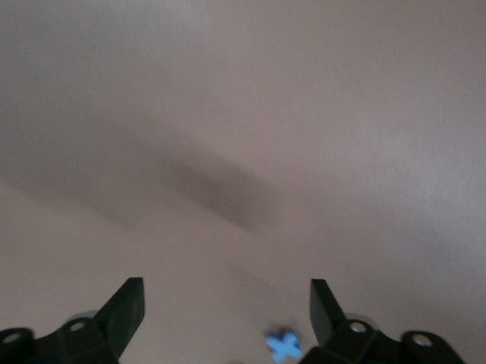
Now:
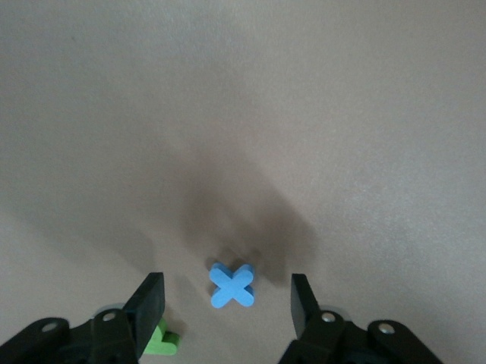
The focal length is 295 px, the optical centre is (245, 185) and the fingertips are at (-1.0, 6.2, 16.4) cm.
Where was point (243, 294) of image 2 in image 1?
[293, 350]
